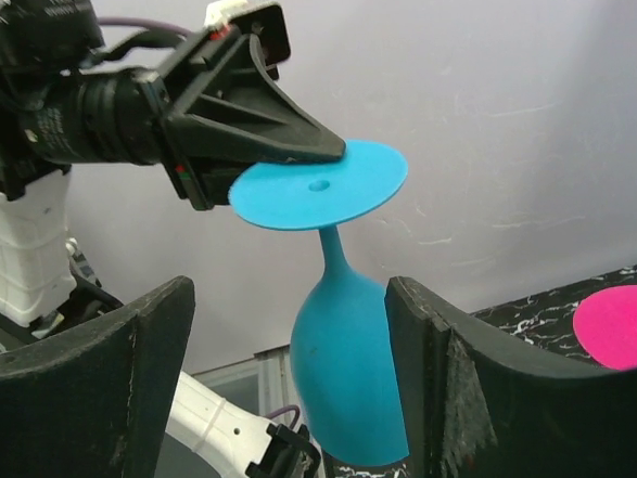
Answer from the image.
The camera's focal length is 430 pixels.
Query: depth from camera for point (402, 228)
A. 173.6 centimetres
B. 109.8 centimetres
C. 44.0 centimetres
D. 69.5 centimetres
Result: D.
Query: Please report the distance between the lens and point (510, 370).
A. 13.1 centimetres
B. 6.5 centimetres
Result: B.
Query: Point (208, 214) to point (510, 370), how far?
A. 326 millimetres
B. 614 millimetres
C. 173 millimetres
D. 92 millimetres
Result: B.
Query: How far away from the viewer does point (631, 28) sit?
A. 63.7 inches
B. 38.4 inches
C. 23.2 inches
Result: C.
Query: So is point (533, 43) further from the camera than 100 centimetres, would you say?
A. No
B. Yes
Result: A.
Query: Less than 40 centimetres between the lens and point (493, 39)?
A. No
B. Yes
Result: A.
